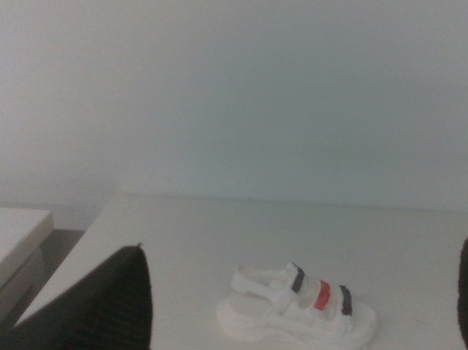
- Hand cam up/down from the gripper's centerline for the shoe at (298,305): down
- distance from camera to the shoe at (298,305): 0.406 metres
